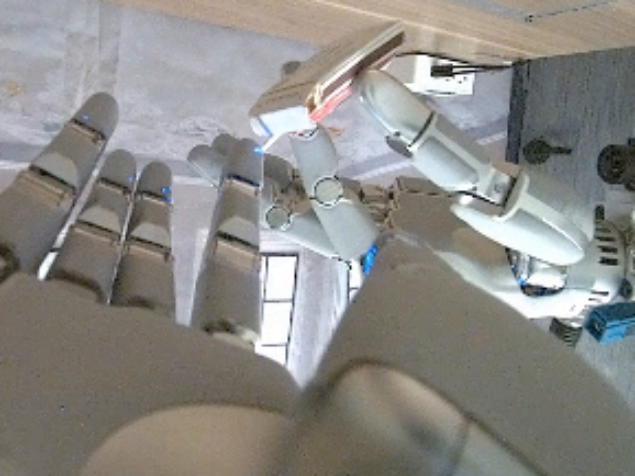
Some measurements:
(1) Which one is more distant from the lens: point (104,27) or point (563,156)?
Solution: point (563,156)
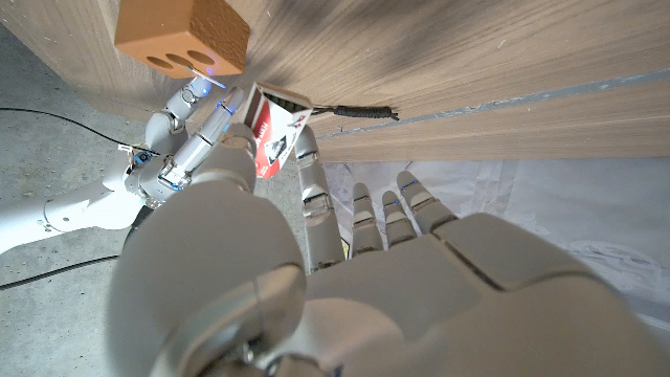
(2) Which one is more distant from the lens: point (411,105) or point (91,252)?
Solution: point (91,252)
